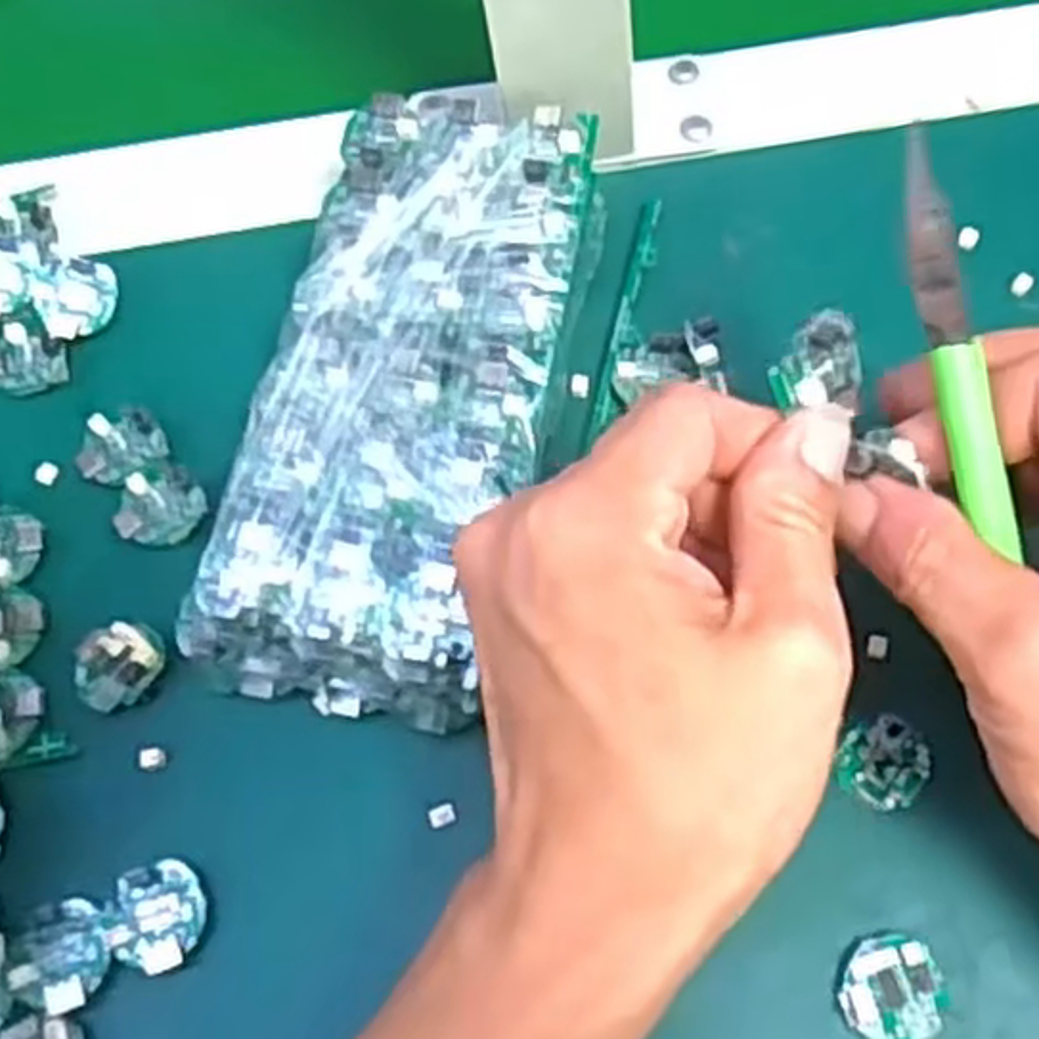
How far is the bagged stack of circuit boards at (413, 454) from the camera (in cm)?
36.0
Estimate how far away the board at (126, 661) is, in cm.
34.8
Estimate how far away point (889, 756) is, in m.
0.33
